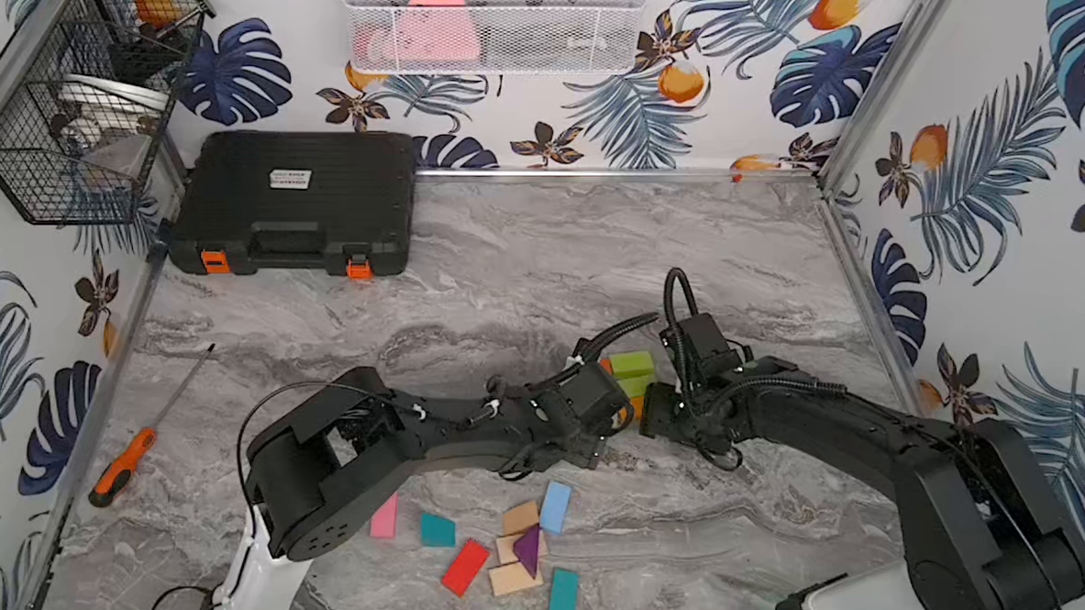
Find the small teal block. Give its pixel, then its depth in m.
(437, 530), 0.857 m
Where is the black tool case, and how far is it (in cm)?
(270, 204), 111.8 cm
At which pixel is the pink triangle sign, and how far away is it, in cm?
(437, 27), 88.2 cm
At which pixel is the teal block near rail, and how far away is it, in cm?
(560, 608), 79.5 cm
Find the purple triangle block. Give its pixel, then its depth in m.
(526, 545), 0.809 m
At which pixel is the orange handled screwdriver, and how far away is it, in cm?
(110, 483), 86.5 cm
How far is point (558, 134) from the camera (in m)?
1.224
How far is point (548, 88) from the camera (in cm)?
114.0
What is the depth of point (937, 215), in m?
0.993
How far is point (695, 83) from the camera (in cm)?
112.6
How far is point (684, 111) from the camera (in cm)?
117.8
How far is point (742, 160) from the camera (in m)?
1.282
